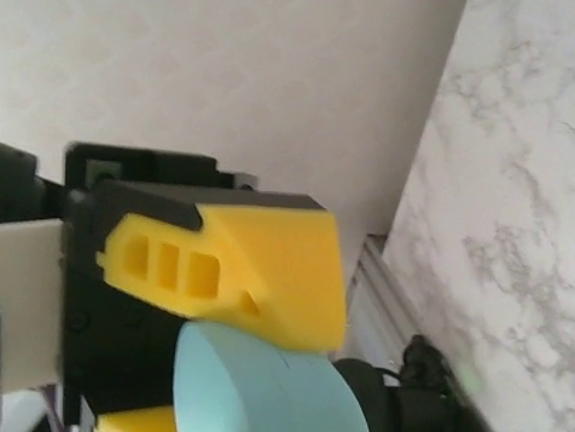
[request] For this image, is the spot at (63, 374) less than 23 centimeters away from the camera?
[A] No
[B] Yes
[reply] [B] Yes
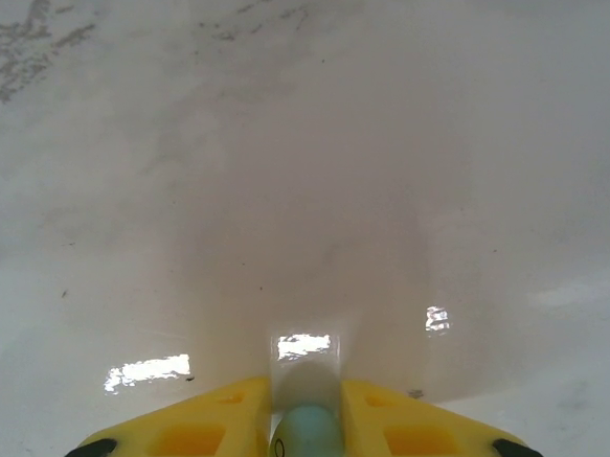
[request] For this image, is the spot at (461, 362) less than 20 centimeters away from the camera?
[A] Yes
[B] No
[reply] [A] Yes
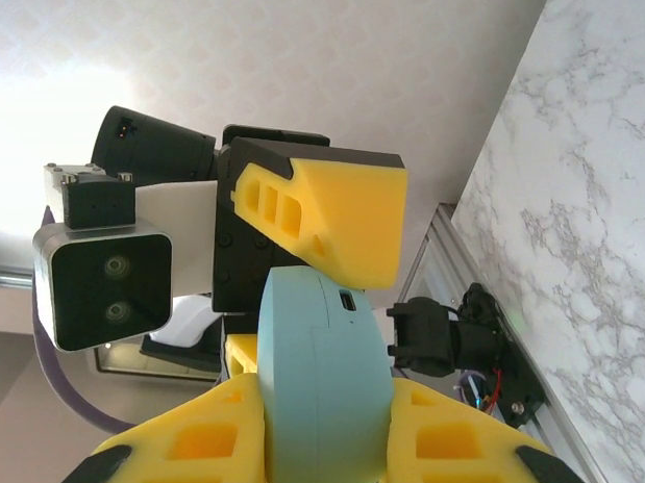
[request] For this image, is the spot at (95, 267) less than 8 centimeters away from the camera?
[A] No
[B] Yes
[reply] [A] No
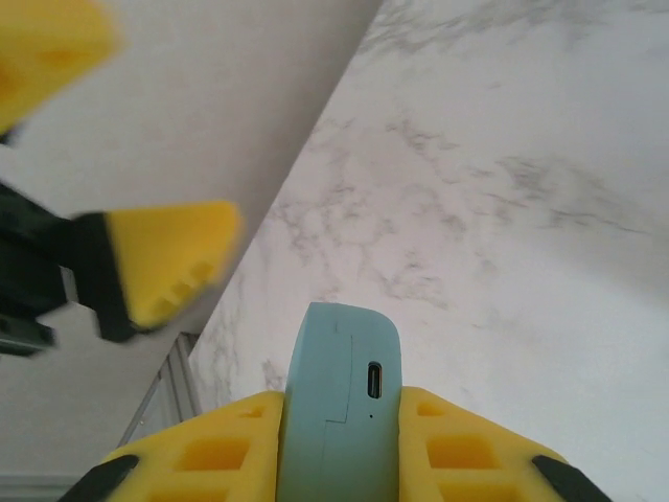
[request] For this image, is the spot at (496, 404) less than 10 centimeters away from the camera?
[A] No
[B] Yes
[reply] [A] No
